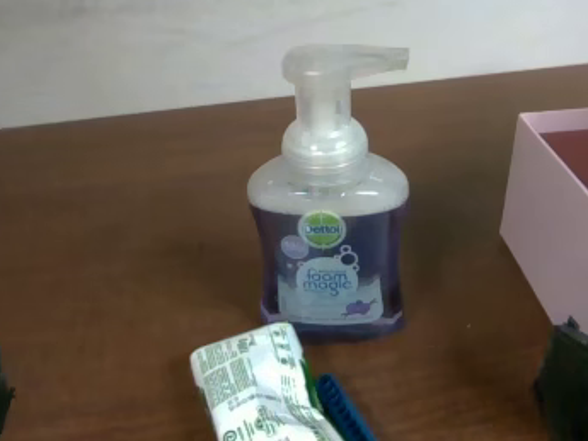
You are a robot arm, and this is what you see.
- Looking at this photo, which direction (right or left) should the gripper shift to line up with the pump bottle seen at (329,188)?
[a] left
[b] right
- [b] right
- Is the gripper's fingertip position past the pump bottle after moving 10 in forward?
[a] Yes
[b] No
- [a] Yes
